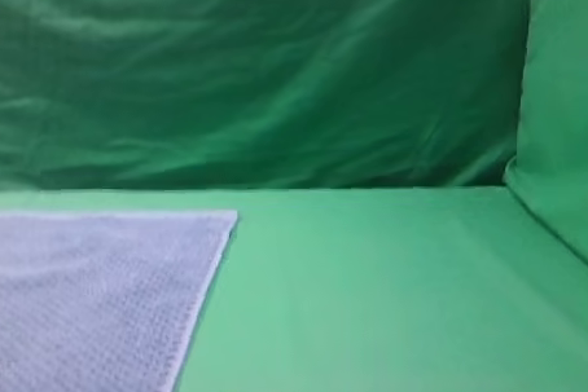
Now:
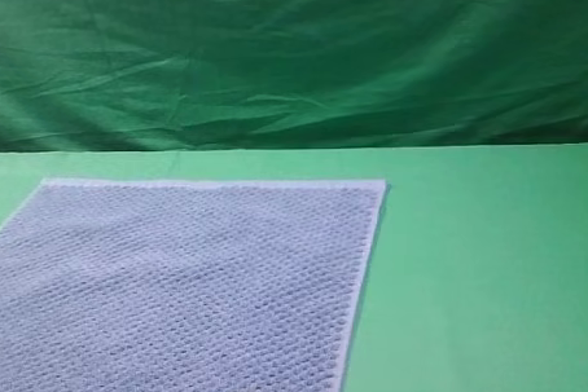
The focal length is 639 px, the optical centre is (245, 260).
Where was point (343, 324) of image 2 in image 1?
[188, 316]
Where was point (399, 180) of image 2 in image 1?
[249, 214]
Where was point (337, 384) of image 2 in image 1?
[177, 364]
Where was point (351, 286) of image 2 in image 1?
[198, 288]
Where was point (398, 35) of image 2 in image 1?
[247, 85]
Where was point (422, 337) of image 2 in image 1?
[265, 325]
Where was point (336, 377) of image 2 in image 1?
[176, 358]
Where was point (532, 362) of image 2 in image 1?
[367, 340]
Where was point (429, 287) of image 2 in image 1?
[273, 288]
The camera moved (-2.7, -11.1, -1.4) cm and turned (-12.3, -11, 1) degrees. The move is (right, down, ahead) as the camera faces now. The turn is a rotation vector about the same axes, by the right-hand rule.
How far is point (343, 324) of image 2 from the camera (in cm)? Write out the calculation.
Match in image 1: (188, 316)
Lens distortion: small
With the camera's turn undone = (188, 316) rotated by (12.3, 11, -1) degrees = (311, 178)
Shift in y = 178 - 324 = -146 px
Pixels from centre = 178 - 260 = -82 px
Depth = (focal length × move down - pixels from centre × move ahead) / shift = (639 × (-11.1) - (-82) × (-1.4)) / (-146) = (-7092.9 - 114.8) / (-146) = -7207.7 / (-146) = 49.4 cm
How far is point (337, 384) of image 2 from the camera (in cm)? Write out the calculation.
Match in image 1: (177, 364)
Lens distortion: small
With the camera's turn undone = (177, 364) rotated by (12.3, 11, -1) degrees = (301, 225)
Shift in y = 225 - 384 = -159 px
Pixels from centre = 225 - 260 = -35 px
Depth = (focal length × move down - pixels from centre × move ahead) / shift = (639 × (-11.1) - (-35) × (-1.4)) / (-159) = (-7092.9 - 49) / (-159) = -7141.9 / (-159) = 44.9 cm
